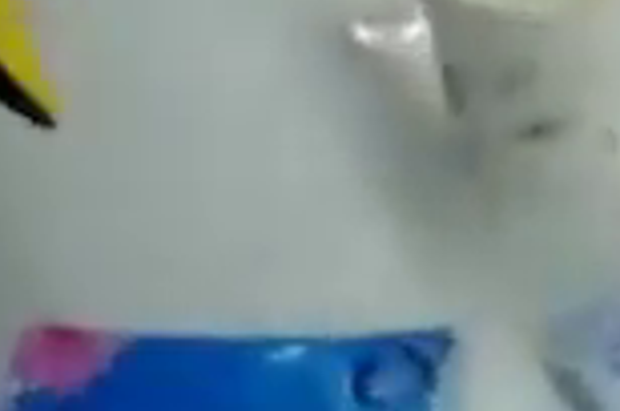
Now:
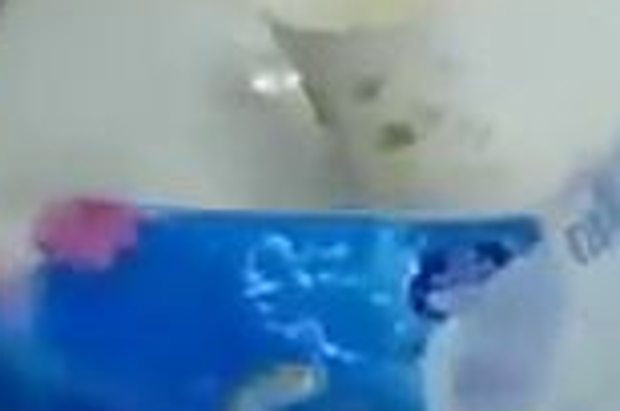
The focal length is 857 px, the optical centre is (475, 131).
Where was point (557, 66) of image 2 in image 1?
out of view
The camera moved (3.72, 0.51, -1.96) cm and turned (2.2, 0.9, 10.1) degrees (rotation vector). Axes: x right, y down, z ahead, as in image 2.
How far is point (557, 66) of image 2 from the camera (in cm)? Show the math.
Match in image 1: out of view, so can't triangulate
Depth ≈ 32.1 cm
